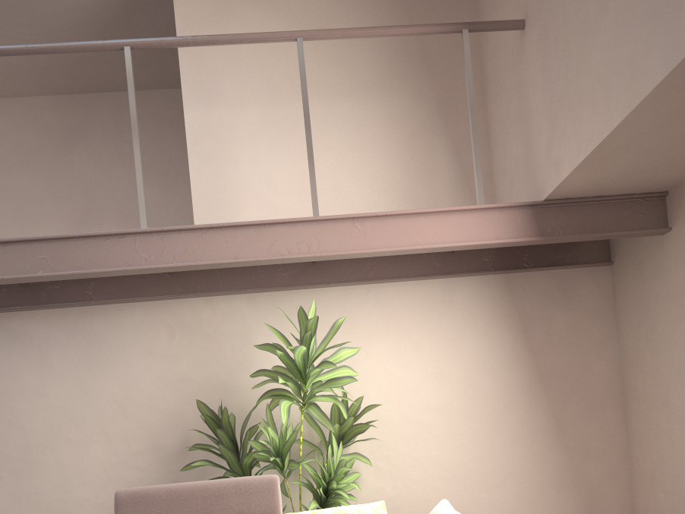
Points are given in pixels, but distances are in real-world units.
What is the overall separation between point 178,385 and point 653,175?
2.84 meters

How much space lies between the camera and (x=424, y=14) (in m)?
4.95

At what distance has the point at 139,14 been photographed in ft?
18.3

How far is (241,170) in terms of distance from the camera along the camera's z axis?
15.1 ft

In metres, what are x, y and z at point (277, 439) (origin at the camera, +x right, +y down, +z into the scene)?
(-0.33, 0.90, 3.38)

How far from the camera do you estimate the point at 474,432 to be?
164 inches

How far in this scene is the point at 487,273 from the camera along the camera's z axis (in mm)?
4391

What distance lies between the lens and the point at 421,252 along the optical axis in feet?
12.3

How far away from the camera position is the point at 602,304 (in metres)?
4.43

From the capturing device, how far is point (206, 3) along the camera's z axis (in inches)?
192

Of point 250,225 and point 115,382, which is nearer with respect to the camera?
point 250,225

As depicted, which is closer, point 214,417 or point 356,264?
point 214,417

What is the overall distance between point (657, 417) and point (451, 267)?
1.52 meters

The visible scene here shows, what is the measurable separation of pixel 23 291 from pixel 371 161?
7.49ft

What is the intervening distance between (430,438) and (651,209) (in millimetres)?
1772

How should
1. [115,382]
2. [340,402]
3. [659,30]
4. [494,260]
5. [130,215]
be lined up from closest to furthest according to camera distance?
[659,30] < [340,402] < [115,382] < [494,260] < [130,215]

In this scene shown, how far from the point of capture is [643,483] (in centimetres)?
398

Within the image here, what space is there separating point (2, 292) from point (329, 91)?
237cm

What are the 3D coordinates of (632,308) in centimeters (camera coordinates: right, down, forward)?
(175, 30, 419)

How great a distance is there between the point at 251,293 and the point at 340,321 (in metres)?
0.85

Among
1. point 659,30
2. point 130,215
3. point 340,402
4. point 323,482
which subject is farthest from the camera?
point 130,215

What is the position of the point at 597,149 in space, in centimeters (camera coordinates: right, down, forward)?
(110, -45, 318)

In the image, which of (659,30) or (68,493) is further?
(68,493)
